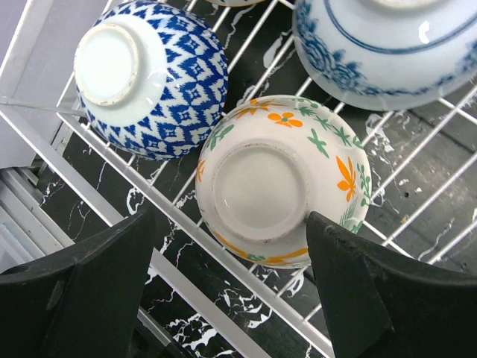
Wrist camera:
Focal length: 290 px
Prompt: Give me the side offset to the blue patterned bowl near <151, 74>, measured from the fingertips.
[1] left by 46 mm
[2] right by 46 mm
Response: 1

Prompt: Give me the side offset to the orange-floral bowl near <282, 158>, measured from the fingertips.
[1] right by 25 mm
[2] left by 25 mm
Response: 1

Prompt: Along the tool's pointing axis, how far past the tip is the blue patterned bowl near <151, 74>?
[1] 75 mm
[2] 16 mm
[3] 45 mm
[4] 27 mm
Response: 1

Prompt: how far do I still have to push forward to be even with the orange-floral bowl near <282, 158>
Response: 15 mm

